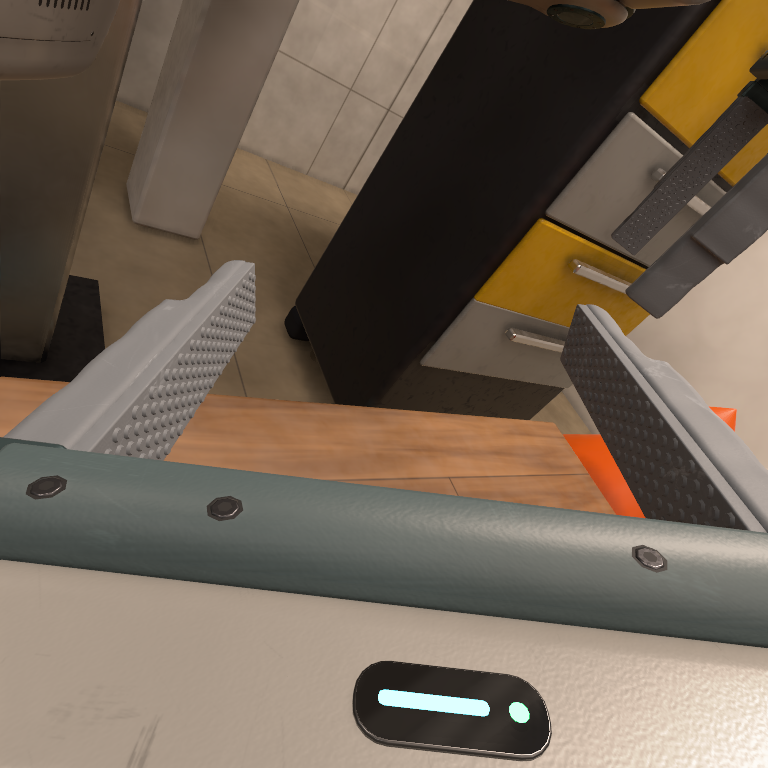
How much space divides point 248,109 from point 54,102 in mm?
1138

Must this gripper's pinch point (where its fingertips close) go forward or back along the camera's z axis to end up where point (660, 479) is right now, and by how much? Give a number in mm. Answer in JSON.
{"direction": "back", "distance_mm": 76}

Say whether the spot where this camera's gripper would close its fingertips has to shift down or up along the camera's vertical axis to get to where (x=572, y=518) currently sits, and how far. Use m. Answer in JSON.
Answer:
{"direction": "down", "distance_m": 0.047}

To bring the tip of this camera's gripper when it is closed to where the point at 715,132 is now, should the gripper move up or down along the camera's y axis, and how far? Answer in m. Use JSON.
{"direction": "up", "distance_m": 0.149}

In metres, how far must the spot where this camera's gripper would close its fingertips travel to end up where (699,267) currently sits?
0.185

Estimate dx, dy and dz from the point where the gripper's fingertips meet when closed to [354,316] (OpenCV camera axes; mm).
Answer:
(-114, -208, 1664)

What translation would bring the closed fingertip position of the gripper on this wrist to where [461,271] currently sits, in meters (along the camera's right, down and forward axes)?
(0.205, -0.286, 1.285)

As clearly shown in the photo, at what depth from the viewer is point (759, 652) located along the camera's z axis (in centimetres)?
6.2

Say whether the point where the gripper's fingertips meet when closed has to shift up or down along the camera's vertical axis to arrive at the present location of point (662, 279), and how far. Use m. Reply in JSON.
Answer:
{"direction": "up", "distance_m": 0.031}

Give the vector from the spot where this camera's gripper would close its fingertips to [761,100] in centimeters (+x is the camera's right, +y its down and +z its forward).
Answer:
(24.4, -16.4, 15.6)

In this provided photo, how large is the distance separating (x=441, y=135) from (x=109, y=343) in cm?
123.0

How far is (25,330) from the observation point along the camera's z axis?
1359 mm

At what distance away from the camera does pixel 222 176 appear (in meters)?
2.186

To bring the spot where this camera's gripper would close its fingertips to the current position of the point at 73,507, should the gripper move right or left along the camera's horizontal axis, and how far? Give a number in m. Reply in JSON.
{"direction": "left", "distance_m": 0.051}

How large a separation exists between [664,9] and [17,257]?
149.4cm

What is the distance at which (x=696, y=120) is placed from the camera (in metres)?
1.271

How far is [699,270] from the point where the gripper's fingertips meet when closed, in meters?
0.185

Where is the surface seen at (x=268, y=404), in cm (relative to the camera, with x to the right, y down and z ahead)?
(-14.8, 2.6, 68.5)

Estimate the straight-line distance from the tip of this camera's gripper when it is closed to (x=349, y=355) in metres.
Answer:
1.672

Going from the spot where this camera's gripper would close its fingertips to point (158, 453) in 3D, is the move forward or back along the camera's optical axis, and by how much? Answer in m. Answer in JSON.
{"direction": "back", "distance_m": 0.079}
